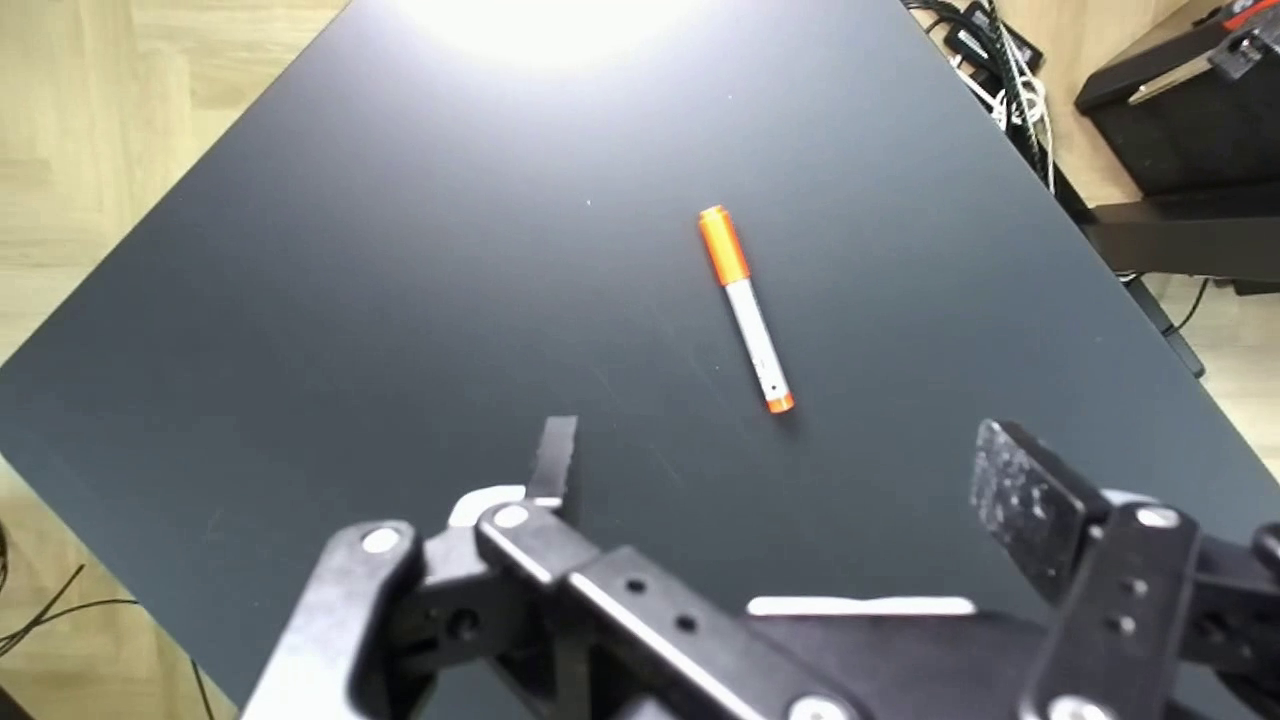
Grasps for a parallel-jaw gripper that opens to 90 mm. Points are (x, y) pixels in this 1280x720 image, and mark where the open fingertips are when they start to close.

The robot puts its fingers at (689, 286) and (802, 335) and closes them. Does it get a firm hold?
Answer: Yes

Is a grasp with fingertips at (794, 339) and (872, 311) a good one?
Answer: No

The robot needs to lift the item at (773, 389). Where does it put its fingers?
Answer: [[719, 318], [773, 300]]

